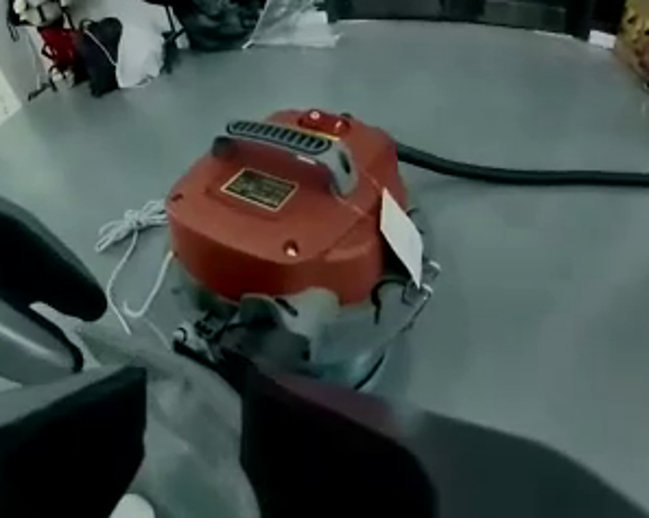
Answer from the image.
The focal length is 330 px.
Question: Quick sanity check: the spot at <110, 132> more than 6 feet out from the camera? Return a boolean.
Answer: False

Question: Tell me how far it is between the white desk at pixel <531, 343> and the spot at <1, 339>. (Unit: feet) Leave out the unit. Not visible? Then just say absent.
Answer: absent

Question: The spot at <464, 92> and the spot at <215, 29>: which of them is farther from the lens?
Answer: spot at <215, 29>

